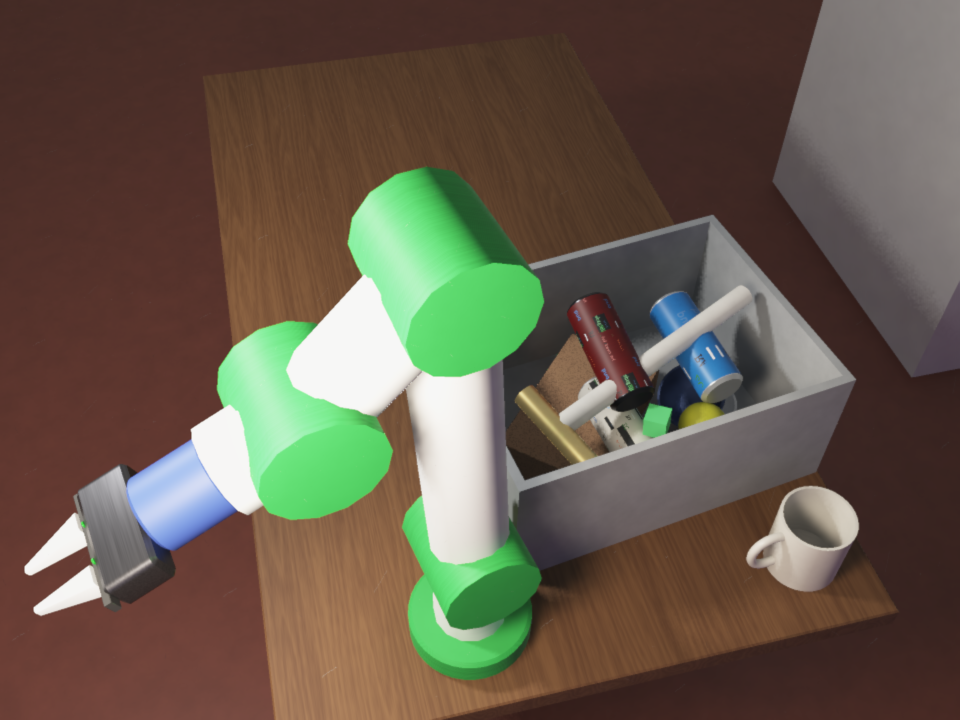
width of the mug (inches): 3
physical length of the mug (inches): 5
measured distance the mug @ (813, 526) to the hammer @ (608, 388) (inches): 11
